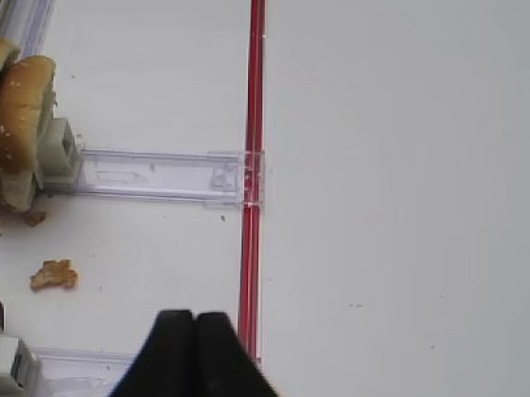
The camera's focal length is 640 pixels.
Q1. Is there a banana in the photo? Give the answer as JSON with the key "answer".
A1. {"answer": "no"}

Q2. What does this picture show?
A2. A white surface with a red strip and clear plastic rails across it, a bread bun at the left edge, some crumbs, and a dark shape at the bottom.

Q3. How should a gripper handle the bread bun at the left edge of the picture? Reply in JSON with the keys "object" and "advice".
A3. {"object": "bread bun", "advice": "Grip it gently from the sides with light force, so the soft bread isn't crushed, and lift it slowly."}

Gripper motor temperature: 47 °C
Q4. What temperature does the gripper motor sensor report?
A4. 47 °C

Q5. Test item: indicate whether the red strip at (252,141) is located left or right of the gripper. Tell me briefly.
A5. My answer: right.

Q6. How far does the hand have to reach forward to get level with the red strip at (252,141)? Tell me briefly.
A6. About 28.1 cm.

